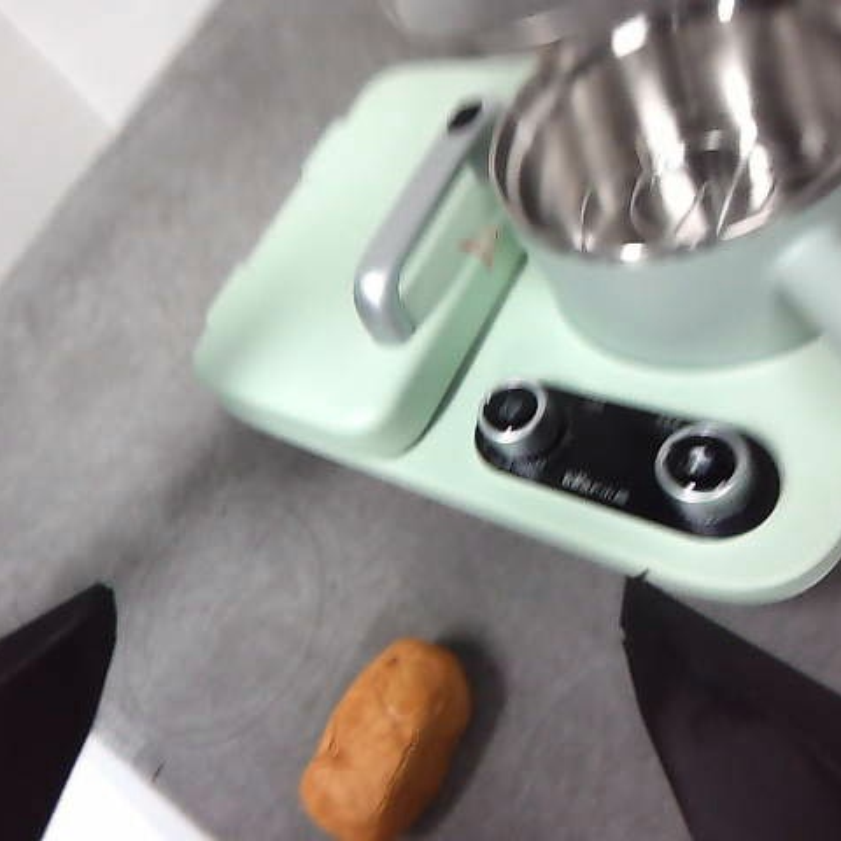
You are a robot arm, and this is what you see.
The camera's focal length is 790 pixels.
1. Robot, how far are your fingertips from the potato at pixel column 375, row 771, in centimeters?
24.7
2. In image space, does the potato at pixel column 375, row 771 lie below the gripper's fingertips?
yes
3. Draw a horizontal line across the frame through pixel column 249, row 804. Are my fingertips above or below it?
above
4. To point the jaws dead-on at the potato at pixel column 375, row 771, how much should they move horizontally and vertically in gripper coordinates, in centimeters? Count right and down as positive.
[0.3, 19.1]
